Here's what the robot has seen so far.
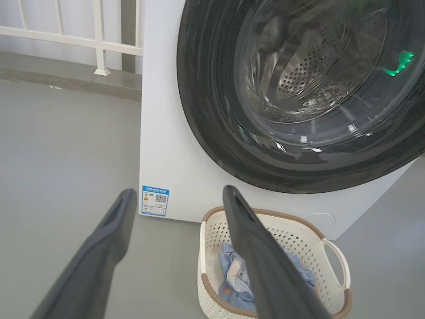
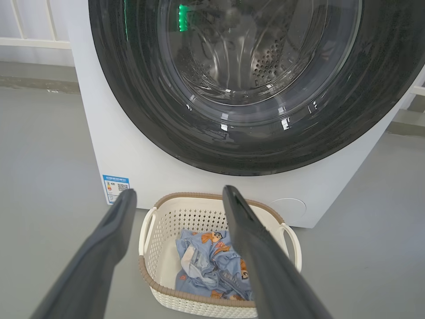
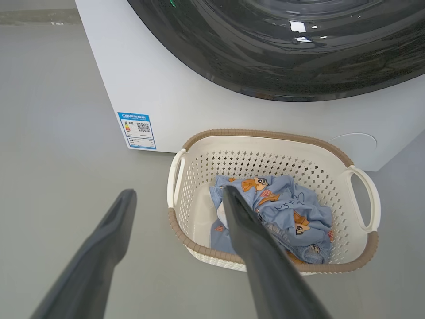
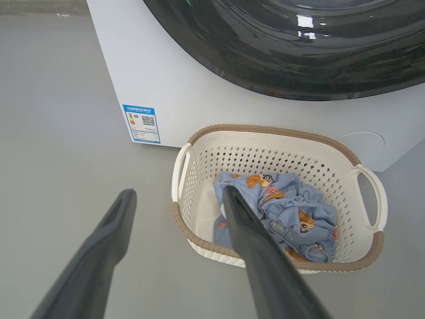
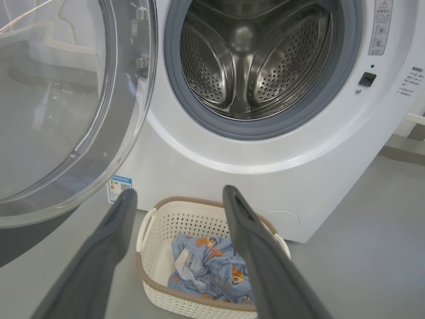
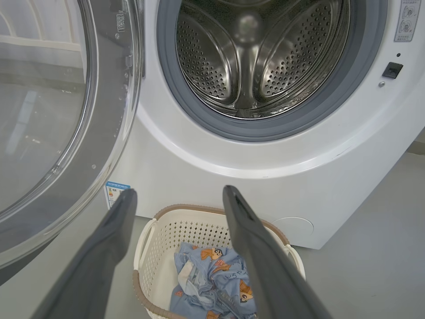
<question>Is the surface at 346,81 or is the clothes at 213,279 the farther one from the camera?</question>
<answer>clothes at 213,279</answer>
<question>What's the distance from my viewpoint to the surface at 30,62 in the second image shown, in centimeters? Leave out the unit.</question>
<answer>108.0</answer>
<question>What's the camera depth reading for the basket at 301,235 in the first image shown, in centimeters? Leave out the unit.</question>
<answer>53.8</answer>
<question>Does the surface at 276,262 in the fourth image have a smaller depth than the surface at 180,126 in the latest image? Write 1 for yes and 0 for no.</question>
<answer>1</answer>
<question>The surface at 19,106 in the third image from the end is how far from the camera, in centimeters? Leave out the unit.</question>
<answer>55.8</answer>
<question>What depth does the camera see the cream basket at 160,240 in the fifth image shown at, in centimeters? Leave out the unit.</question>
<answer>52.4</answer>
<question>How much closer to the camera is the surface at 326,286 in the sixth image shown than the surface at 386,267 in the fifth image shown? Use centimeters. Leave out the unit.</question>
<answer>12.5</answer>
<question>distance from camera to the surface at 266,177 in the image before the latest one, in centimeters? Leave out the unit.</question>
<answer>50.4</answer>
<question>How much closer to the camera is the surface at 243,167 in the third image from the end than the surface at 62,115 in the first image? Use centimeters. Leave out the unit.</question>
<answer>35.9</answer>
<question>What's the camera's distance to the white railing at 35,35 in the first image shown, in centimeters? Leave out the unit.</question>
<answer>89.6</answer>
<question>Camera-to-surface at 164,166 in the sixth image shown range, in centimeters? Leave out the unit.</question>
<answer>44.6</answer>
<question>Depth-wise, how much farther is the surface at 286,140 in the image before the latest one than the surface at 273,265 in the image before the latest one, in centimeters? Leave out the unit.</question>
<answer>39.9</answer>
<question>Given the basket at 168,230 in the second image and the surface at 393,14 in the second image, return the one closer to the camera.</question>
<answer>surface at 393,14 in the second image</answer>
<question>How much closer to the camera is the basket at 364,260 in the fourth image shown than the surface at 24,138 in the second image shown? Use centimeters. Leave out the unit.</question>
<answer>44.3</answer>
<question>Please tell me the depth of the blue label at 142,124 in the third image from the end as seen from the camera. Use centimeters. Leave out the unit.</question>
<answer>44.3</answer>
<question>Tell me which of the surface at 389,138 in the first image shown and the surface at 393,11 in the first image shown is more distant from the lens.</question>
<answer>surface at 389,138 in the first image shown</answer>
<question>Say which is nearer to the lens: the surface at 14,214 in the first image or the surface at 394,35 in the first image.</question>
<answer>surface at 394,35 in the first image</answer>
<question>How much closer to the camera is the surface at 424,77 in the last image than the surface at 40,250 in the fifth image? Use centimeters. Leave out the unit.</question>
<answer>12.7</answer>
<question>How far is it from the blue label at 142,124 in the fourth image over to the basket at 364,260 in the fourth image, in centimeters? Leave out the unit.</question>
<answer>41.6</answer>
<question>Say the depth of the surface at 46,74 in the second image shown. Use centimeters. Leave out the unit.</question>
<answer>101.0</answer>
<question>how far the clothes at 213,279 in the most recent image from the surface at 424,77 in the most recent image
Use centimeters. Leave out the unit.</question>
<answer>45.9</answer>
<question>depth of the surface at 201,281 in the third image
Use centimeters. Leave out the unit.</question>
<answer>37.5</answer>
